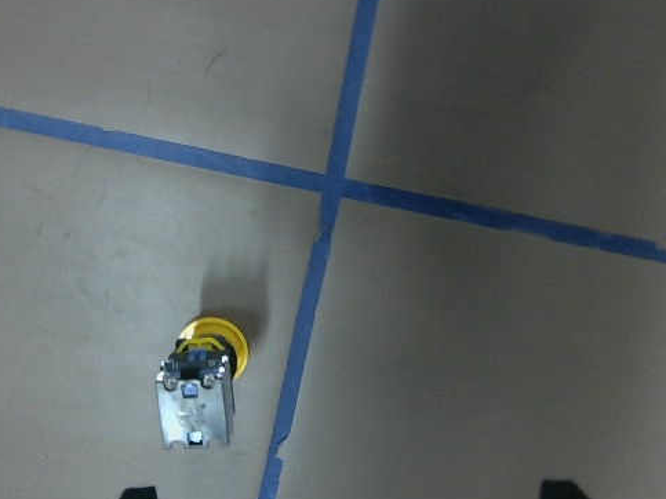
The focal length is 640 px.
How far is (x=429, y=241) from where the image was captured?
1.093 ft

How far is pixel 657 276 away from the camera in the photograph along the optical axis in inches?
13.64

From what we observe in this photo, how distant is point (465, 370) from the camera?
1.152ft

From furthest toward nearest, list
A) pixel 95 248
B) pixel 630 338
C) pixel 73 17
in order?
pixel 630 338
pixel 95 248
pixel 73 17

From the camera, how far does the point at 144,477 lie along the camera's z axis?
0.353 metres

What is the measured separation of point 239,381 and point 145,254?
0.085 metres

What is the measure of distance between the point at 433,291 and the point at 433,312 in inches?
0.45

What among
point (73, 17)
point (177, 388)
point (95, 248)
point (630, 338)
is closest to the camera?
point (177, 388)

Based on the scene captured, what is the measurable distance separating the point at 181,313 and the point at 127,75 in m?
0.123

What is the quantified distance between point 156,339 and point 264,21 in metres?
0.171

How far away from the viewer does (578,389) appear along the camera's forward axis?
35.9 cm

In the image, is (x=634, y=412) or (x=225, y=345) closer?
(x=225, y=345)

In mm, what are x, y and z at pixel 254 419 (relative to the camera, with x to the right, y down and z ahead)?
(-44, 94, 349)

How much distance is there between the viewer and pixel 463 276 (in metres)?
0.339

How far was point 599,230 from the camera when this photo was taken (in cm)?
33.8

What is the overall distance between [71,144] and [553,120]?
0.783 feet

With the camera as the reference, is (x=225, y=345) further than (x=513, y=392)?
No

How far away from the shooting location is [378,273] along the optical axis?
33.5 centimetres

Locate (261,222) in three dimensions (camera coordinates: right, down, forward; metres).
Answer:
(-0.037, -0.014, 0.324)

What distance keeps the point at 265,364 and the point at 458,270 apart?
114 mm

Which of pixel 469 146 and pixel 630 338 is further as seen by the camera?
pixel 630 338

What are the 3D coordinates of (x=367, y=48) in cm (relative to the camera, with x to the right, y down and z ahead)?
(1.6, -9.6, 30.9)

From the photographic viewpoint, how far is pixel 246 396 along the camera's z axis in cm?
34.6
